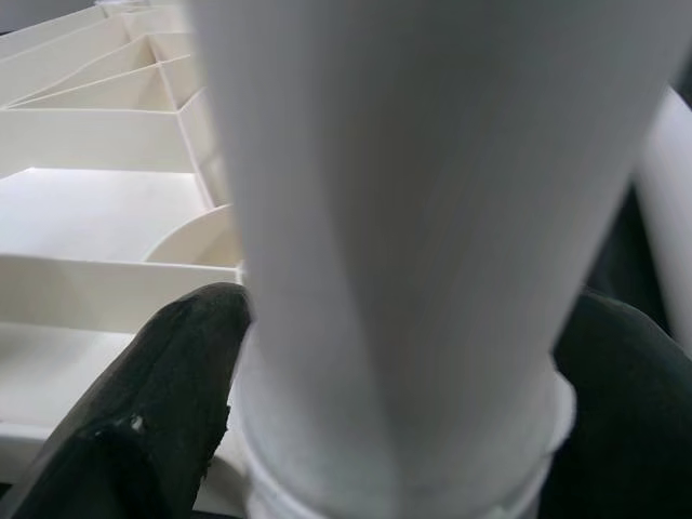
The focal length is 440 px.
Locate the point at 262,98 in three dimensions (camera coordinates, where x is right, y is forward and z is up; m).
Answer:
(-0.011, 0.058, 0.021)

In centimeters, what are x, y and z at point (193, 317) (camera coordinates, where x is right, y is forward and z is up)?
(-2.3, 6.7, -1.0)

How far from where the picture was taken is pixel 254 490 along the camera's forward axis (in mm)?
66

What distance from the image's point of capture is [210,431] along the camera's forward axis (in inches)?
2.55

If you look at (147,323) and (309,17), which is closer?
(309,17)

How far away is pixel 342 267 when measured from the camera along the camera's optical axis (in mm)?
51

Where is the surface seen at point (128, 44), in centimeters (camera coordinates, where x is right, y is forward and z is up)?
(-17.9, 36.1, 17.3)

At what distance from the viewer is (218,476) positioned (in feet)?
0.25

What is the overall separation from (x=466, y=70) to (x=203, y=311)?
50 mm

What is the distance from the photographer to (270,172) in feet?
0.20

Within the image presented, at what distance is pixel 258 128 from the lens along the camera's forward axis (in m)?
0.06

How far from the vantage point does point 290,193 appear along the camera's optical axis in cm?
5.9

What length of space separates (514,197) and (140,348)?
0.177ft

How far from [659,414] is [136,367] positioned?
0.07m

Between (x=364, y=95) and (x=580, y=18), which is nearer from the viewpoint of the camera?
(x=364, y=95)

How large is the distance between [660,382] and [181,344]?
6.9 cm

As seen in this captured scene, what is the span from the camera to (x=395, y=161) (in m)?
0.05

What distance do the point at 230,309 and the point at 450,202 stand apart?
40 millimetres

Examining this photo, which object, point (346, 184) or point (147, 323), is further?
point (147, 323)

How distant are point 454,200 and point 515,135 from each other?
10 millimetres

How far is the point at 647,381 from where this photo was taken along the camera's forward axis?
62 mm
